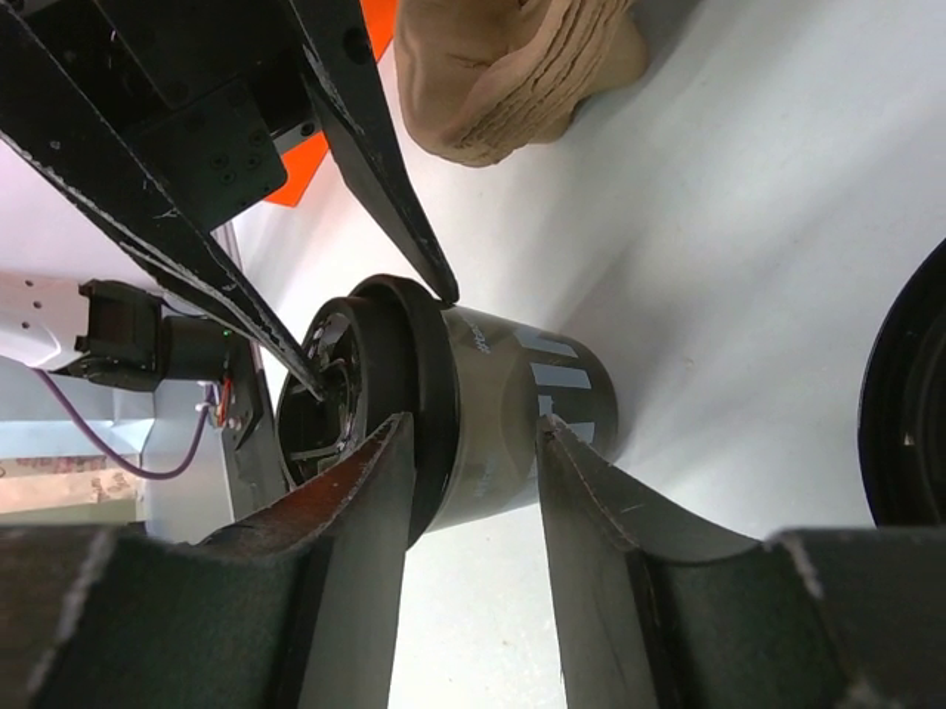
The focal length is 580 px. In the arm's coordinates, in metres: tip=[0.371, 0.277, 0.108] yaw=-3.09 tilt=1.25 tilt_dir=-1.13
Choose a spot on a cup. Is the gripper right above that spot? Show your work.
Cup: at (510, 399)
Spot straight below the gripper: (668, 434)
Error right in the picture ≈ -0.009 m
Error up in the picture ≈ 0.008 m
Picture right, in the arm's axes = (cos(yaw), sin(yaw)) = (cos(-3.09), sin(-3.09)) = (-0.999, -0.052)
Picture up, in the arm's axes = (-sin(yaw), cos(yaw)) = (0.052, -0.999)
Move = error right * picture right + error up * picture up = -0.009 * (-0.999, -0.052) + 0.008 * (0.052, -0.999) = (0.009, -0.008) m
New position = tip + move = (0.371, 0.277) + (0.009, -0.008) = (0.380, 0.269) m
Distance to move = sqrt(0.009^2 + (-0.008)^2) = 0.012 m
Lined up (within 0.02 m)? 0.012 < 0.02, so yes
